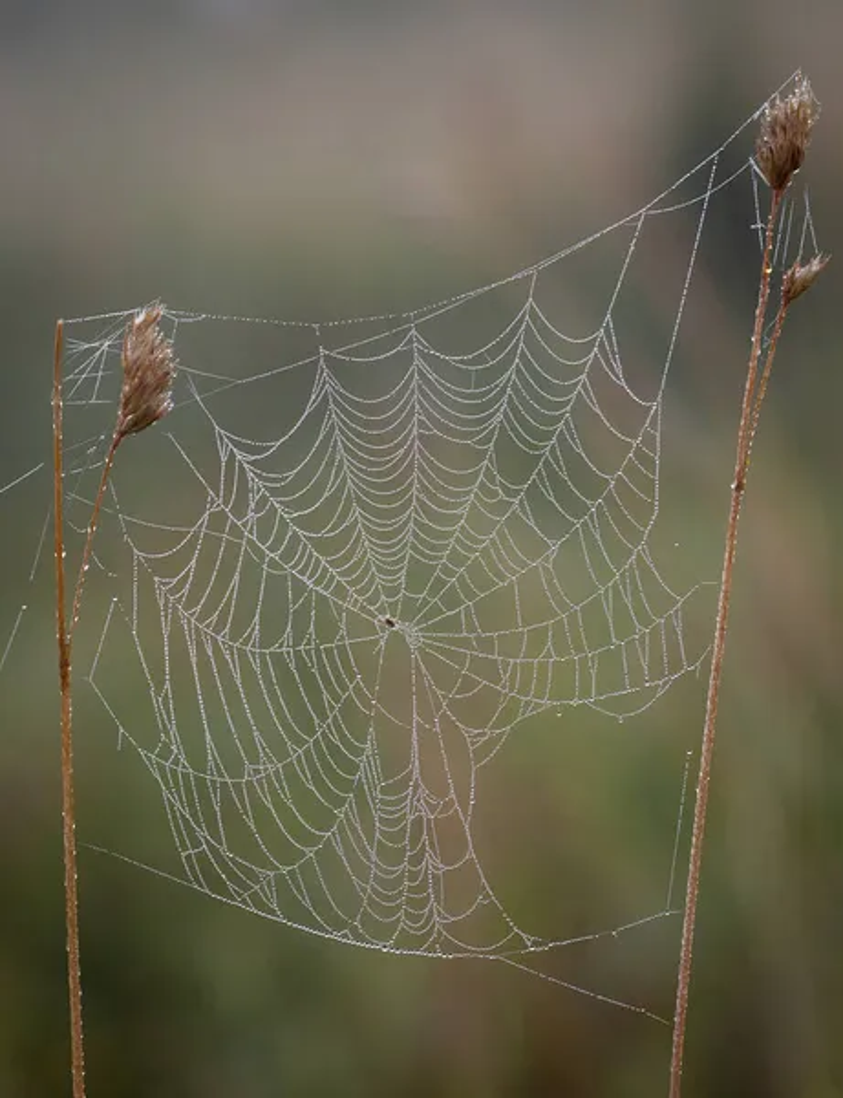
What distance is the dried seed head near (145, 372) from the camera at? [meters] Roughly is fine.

0.29 meters

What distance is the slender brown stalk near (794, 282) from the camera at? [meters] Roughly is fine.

0.31 meters

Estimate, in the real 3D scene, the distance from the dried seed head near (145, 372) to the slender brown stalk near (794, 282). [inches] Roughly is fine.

5 inches

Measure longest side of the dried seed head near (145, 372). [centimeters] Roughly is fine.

2 centimeters

